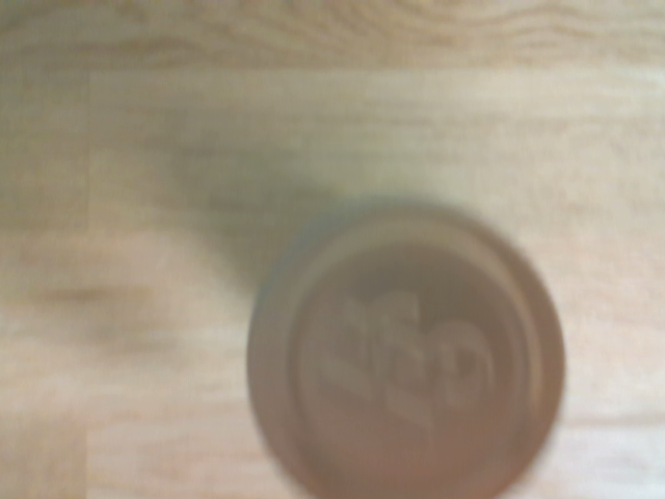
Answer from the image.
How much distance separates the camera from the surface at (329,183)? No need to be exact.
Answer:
Depth: 8 inches.
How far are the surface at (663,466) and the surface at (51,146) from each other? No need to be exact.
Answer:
approx 9 inches
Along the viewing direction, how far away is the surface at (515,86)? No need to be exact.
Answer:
Roughly 8 inches from the viewpoint.
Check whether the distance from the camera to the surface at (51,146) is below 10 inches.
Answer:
Yes
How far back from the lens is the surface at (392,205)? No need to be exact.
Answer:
Close to 8 inches.
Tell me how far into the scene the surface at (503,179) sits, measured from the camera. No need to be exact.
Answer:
The depth is 8 inches.
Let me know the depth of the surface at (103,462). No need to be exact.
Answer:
I'd estimate 8 inches.
